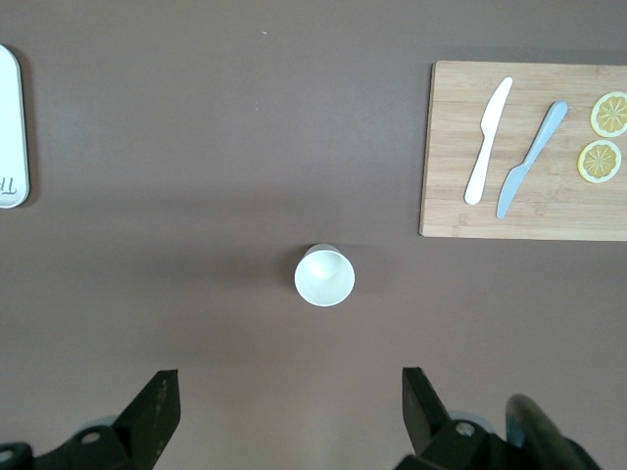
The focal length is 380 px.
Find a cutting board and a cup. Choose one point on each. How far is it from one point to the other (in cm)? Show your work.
Cutting board: at (555, 206), depth ≈ 54.6 cm
Cup: at (325, 274), depth ≈ 56.0 cm
Difference in the image plane ≈ 34.9 cm
Depth difference = 56.0 − 54.6 = 1.4 cm
Straight-line distance = √(difference in the image plane² + depth difference²) = √(34.9² + 1.4²) = 34.9 cm
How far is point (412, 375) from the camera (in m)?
0.140
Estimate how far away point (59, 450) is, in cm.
10.2
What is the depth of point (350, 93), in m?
0.522
